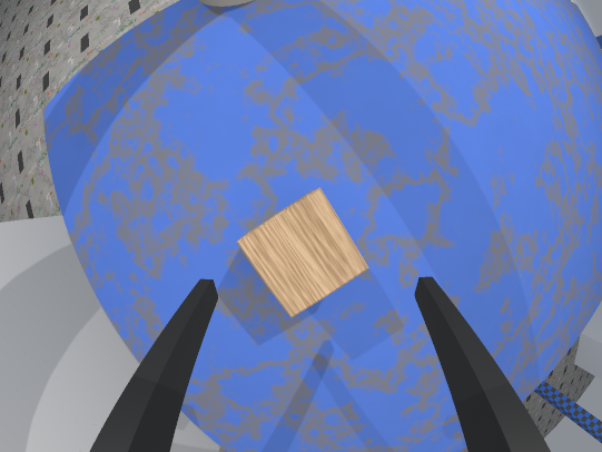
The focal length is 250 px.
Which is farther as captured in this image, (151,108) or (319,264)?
(151,108)

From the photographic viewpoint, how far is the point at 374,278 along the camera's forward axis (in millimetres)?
193

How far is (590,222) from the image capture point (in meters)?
0.215

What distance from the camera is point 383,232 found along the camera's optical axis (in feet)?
0.624

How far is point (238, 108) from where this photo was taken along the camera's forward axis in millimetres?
174

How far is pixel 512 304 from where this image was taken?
0.210 m

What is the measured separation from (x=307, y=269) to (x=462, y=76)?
0.789 ft

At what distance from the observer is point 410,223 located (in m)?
0.191

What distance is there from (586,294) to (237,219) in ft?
2.008

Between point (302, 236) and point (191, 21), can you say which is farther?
point (191, 21)

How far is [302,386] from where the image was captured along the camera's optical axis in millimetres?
199

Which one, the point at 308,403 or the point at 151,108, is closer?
the point at 151,108

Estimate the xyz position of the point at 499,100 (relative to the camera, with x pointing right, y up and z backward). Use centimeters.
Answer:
(21.3, 14.0, -18.6)

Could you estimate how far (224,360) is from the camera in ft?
0.630

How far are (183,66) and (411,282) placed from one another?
0.892ft

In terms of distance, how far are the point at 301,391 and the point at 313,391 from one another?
0.039 ft

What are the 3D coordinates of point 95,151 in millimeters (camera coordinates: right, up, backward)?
(-190, 68, -168)
